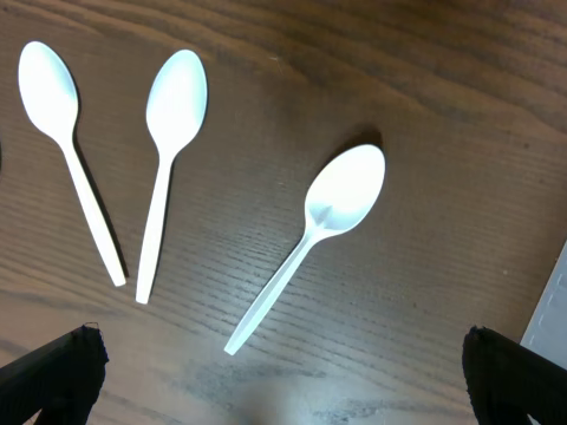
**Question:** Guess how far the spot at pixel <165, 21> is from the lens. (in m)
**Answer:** 0.235 m

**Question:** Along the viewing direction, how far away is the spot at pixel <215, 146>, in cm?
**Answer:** 24.4 cm

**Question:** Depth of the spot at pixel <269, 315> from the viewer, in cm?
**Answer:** 25.8 cm

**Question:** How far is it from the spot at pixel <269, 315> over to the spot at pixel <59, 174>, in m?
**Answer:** 0.172 m

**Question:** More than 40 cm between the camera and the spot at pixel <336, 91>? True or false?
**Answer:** false

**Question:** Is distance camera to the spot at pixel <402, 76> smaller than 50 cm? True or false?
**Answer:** true

